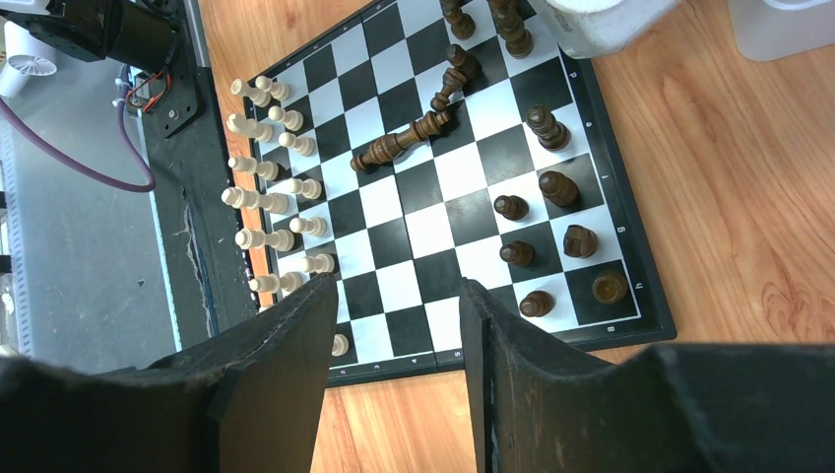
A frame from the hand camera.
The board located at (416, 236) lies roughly 14.7 centimetres from the fingertips.
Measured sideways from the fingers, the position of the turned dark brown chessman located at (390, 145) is 1.0 centimetres to the left.
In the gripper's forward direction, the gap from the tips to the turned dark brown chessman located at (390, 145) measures 15.2 centimetres.
